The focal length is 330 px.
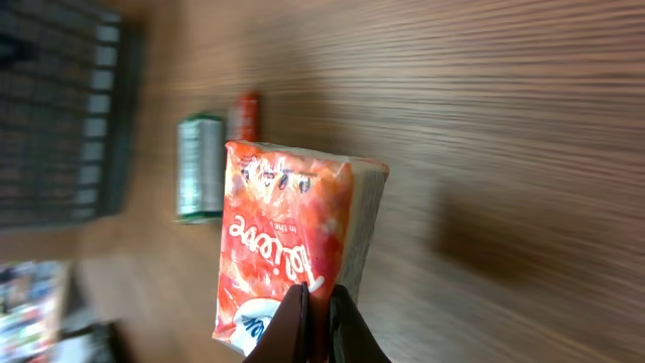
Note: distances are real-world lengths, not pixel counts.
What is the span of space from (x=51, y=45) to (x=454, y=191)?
519 millimetres

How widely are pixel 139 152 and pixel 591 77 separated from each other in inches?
20.62

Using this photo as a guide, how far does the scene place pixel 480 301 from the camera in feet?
0.431

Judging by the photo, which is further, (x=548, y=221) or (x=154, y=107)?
(x=154, y=107)

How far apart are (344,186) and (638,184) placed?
9.5cm

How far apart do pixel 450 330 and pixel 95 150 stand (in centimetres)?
52.8

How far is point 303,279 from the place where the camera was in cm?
9.0

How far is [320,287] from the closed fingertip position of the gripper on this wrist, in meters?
0.012

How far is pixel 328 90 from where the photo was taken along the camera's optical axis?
20.6 centimetres

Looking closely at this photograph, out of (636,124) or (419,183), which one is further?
(419,183)

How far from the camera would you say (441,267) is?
14.4 cm

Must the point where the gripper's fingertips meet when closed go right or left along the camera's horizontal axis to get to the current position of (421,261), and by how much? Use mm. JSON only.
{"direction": "right", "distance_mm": 48}

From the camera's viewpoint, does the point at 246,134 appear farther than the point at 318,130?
Yes

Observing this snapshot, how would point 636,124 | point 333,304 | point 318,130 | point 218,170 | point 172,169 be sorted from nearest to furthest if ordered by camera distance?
1. point 333,304
2. point 636,124
3. point 318,130
4. point 218,170
5. point 172,169

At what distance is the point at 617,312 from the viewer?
0.102m

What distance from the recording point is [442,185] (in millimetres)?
147

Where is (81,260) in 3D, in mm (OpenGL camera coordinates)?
(-551, -185, -748)

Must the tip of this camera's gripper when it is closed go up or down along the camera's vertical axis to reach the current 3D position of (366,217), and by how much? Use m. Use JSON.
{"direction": "up", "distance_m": 0.023}

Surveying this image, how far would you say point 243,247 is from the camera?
0.105 metres

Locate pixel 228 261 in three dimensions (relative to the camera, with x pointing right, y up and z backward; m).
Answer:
(-0.030, -0.027, -0.109)

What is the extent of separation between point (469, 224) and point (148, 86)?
49.8 cm

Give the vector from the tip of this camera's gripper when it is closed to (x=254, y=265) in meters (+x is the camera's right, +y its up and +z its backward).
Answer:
(-0.020, 0.008, -0.008)

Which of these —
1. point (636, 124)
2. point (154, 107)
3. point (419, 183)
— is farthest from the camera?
point (154, 107)

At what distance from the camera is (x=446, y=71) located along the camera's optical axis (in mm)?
150

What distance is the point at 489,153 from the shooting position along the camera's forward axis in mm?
134

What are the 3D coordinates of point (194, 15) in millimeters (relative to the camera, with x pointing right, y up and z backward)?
(-148, 195, -384)

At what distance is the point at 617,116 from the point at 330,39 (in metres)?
0.154
